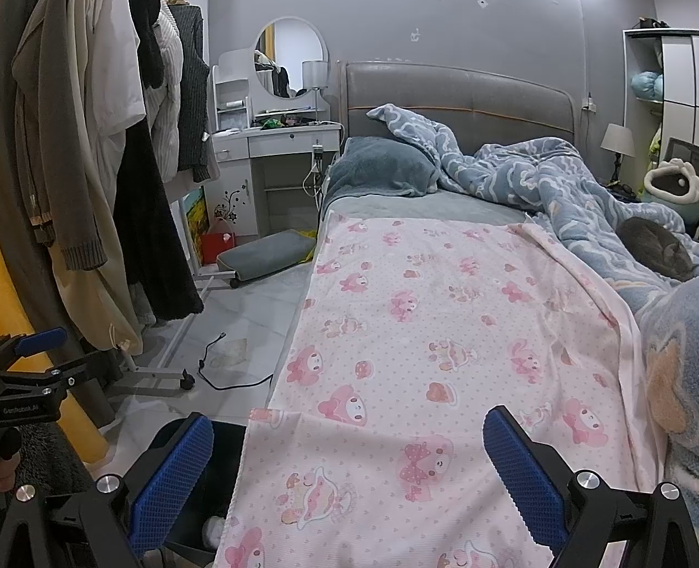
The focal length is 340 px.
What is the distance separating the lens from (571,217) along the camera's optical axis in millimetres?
624

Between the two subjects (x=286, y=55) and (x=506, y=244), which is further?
(x=286, y=55)

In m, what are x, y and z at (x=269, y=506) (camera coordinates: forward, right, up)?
(0.224, -0.065, -0.178)

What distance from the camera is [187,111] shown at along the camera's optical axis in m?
0.97

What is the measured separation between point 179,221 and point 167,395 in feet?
2.66

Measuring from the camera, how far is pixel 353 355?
39.1cm

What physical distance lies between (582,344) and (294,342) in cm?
39.8

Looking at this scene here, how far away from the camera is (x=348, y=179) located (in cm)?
119.4

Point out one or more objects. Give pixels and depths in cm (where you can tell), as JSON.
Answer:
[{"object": "blue blanket", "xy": [541, 180], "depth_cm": 80.5}, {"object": "pink cartoon-print sheet", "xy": [447, 350], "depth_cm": 39.1}, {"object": "grey cat", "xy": [658, 249]}]

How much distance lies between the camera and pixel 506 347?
1.282 feet

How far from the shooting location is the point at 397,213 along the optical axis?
90.3 cm

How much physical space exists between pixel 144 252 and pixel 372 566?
0.78 meters

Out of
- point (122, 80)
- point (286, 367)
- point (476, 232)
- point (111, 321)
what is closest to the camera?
point (286, 367)

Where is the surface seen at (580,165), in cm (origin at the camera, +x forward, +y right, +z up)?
(132.4, 114.6, 62.2)

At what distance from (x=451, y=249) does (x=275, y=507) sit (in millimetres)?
586

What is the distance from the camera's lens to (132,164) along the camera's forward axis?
609 millimetres

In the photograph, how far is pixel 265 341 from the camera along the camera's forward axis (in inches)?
44.46

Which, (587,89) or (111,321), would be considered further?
(587,89)
